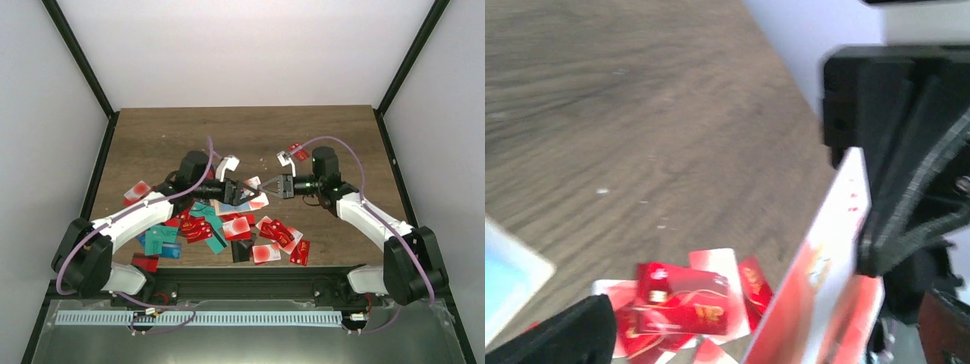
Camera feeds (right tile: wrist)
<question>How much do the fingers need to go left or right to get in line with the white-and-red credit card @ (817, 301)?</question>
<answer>0.5 in to the right</answer>
